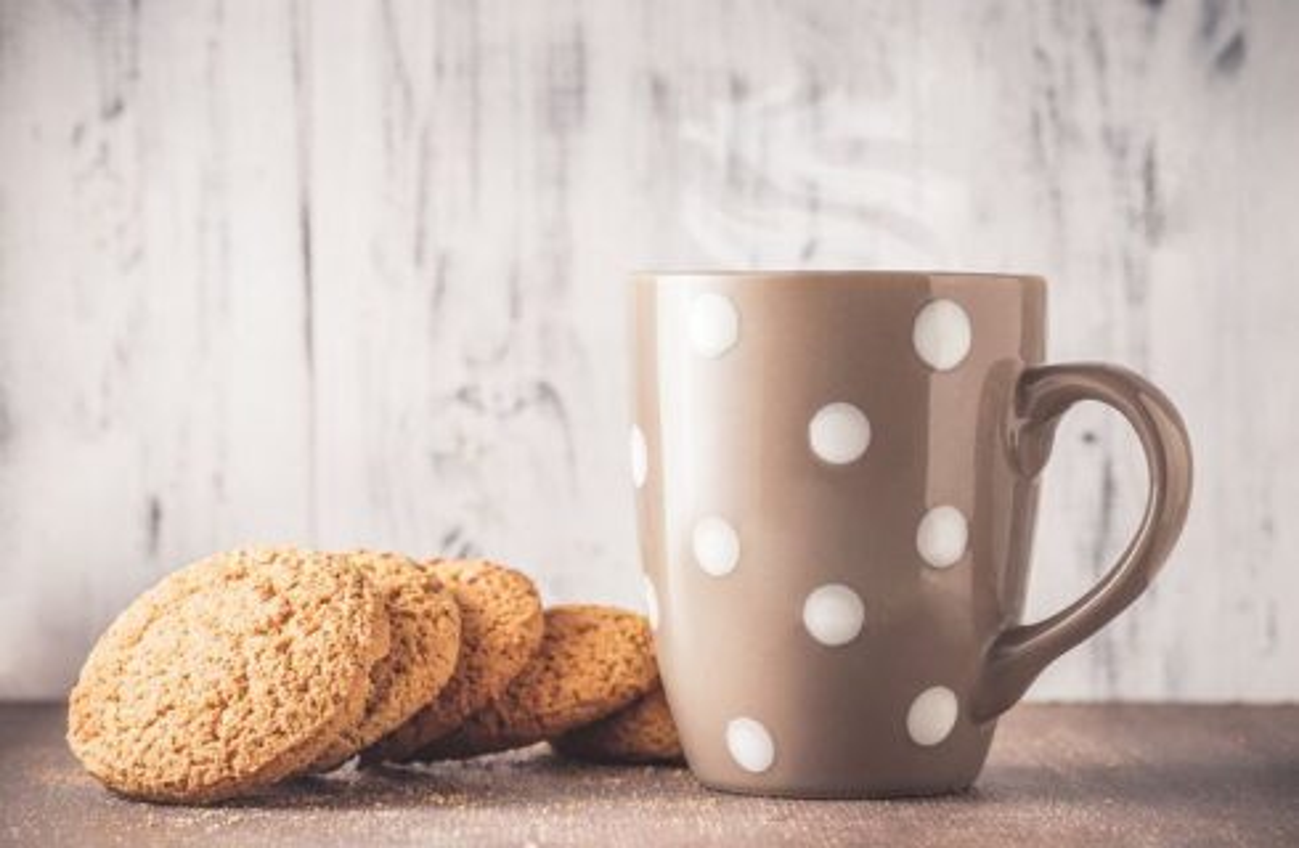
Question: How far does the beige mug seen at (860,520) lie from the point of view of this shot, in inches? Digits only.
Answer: 24.7

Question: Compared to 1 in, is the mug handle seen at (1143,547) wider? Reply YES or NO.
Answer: YES

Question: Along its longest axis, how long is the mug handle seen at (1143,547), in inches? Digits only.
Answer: 3.0

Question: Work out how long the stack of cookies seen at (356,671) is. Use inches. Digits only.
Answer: 4.7

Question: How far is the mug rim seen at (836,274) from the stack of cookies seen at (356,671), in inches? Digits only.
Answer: 4.9

